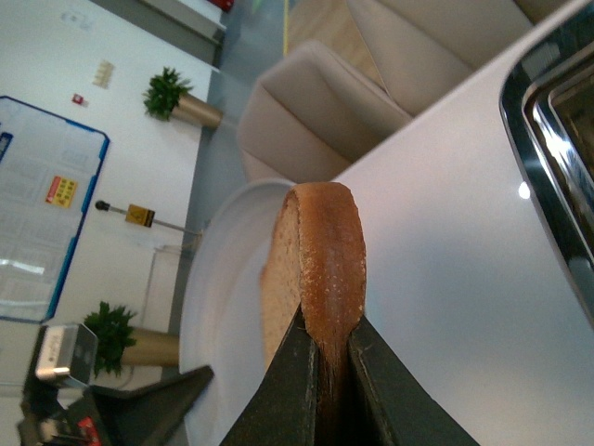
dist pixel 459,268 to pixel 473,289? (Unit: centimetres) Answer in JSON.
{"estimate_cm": 3}

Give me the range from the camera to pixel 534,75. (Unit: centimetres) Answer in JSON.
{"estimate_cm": 25}

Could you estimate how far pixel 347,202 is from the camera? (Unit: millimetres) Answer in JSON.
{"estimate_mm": 104}

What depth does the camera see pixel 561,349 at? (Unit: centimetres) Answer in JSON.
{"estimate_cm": 36}

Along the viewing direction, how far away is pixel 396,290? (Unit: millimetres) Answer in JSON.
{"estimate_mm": 543}

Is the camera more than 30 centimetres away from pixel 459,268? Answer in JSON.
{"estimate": true}

